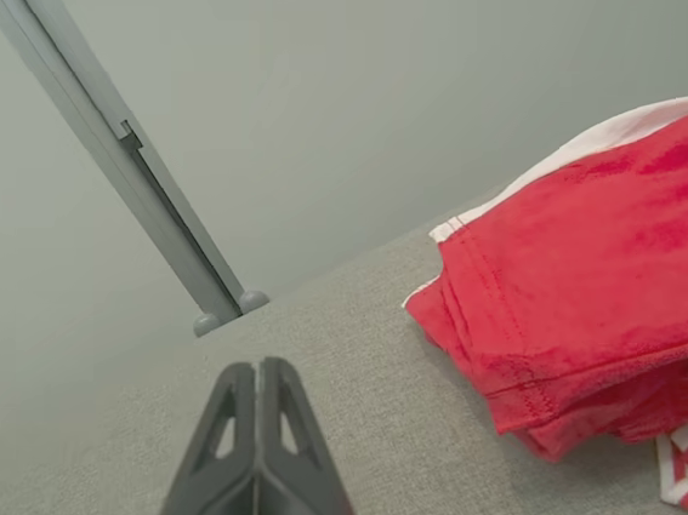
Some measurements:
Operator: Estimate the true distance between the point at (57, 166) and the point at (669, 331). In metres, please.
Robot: 0.668 m.
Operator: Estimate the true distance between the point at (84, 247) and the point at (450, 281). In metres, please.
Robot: 0.583 m.
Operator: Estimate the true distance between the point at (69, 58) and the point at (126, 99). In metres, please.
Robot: 0.073 m.
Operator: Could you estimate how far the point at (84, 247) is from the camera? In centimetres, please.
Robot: 72.7 cm.
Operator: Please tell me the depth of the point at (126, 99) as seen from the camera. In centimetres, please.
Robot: 67.0 cm.
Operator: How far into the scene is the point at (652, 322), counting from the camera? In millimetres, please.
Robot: 201 mm.
